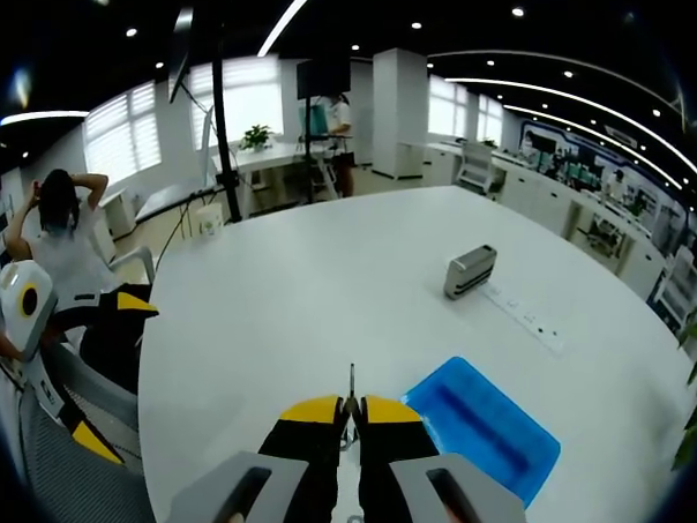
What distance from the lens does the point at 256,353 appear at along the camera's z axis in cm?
28.3

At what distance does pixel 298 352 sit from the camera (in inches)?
11.32

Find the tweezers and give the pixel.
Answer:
(351, 386)

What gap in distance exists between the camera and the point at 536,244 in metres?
0.553

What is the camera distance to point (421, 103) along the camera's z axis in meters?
3.509

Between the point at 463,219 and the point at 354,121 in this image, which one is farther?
the point at 354,121

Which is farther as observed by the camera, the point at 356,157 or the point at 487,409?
the point at 356,157

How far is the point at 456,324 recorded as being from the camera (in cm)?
32.2

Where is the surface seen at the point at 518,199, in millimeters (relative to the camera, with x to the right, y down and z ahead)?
(1737, -672, 2005)

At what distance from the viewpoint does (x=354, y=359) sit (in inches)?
11.03

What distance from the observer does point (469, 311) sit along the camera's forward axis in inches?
13.59

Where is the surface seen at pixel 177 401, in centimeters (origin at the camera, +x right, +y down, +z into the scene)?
(-21.2, 16.6, 20.7)

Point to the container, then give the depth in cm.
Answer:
(486,433), 17.9 cm

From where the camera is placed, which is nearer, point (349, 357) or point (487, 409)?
point (487, 409)

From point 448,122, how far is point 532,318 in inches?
238.04

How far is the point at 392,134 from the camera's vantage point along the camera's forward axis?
3.653 m

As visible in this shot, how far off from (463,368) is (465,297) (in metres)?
0.189

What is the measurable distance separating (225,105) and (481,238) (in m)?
4.249

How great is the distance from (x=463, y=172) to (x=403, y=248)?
2.617 metres
